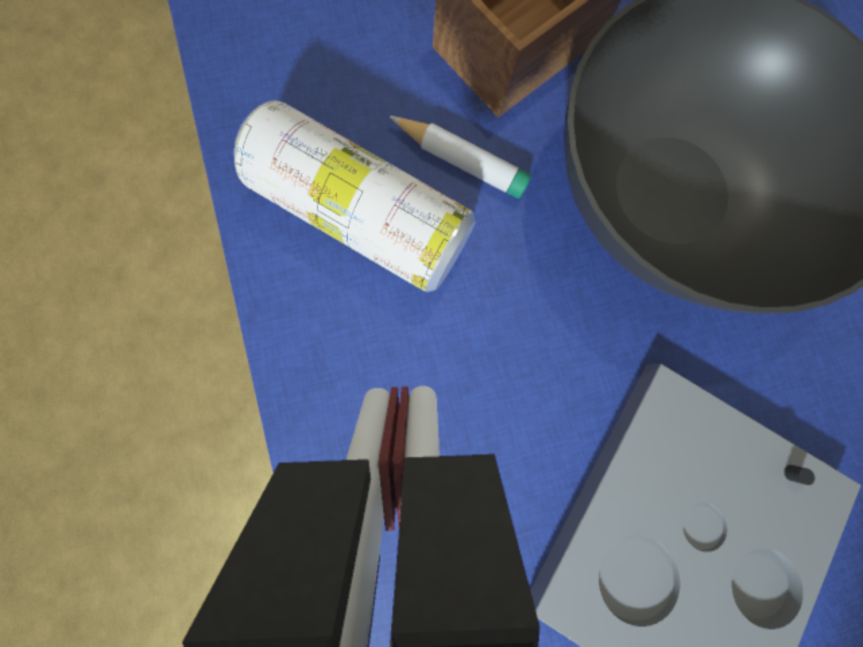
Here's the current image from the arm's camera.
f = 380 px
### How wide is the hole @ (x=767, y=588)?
4.2 centimetres

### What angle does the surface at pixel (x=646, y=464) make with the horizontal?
0 degrees

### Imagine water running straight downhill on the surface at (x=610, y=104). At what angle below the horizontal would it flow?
43 degrees

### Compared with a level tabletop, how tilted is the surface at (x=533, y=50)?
89 degrees

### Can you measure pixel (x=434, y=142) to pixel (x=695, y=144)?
18.4 centimetres

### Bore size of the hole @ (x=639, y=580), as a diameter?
4.7 centimetres

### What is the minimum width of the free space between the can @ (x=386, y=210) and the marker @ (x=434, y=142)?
3.6 centimetres

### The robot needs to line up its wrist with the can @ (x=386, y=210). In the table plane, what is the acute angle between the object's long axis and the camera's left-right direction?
31 degrees

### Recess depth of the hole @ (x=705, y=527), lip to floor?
0.3 centimetres

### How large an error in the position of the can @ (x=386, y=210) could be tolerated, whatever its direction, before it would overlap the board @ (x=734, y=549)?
13.9 centimetres

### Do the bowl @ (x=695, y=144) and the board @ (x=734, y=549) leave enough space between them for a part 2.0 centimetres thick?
Yes

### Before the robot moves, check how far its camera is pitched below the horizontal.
81 degrees

